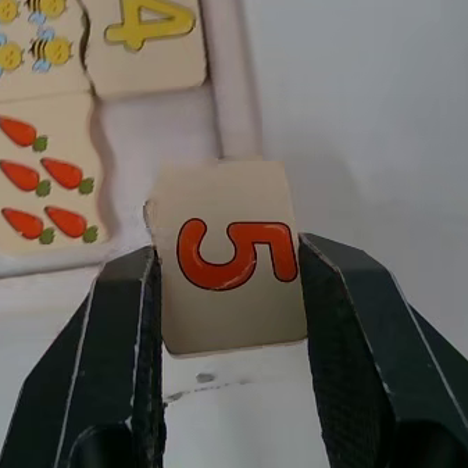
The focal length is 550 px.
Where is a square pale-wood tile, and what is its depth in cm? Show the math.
Location: (228, 257)
Edges: (213, 161), (238, 348)
Size in the image = √((238 − 213)² + (348 − 161)²) = 189 px
Actual size ≈ 3.5 cm
Distance from the camera = focal length × actual size ÷ size in the image = 550 × 3.5 ÷ 189 = 10.2 cm
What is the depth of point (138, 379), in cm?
6.6
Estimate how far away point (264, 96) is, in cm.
12.9
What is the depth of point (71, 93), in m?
0.13
